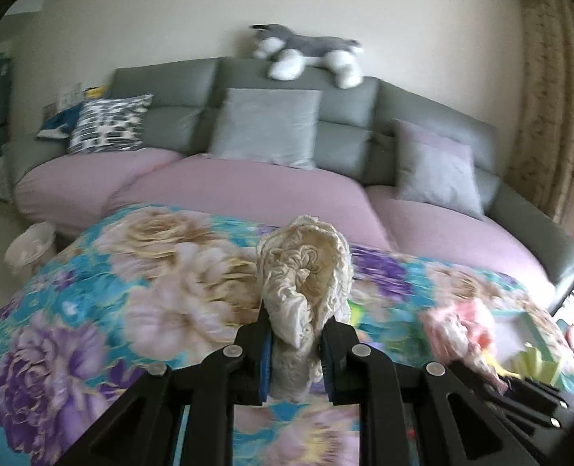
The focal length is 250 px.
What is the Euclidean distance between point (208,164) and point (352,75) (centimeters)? 73.1 cm
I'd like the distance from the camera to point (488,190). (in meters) 0.939 m
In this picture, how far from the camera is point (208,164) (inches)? 30.1 in
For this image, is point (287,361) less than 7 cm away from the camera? nope
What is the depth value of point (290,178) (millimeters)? 740 mm
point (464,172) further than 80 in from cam nope
